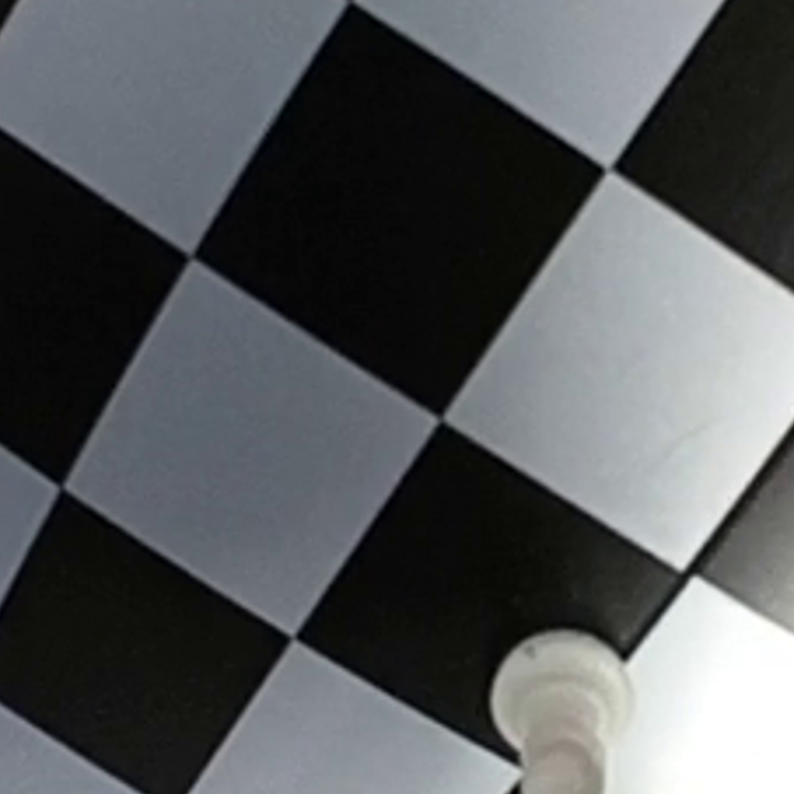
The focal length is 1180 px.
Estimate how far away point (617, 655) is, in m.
0.127
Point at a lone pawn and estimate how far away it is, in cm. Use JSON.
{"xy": [561, 725], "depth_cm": 11.5}
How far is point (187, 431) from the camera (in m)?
0.125
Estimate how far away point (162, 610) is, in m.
0.129
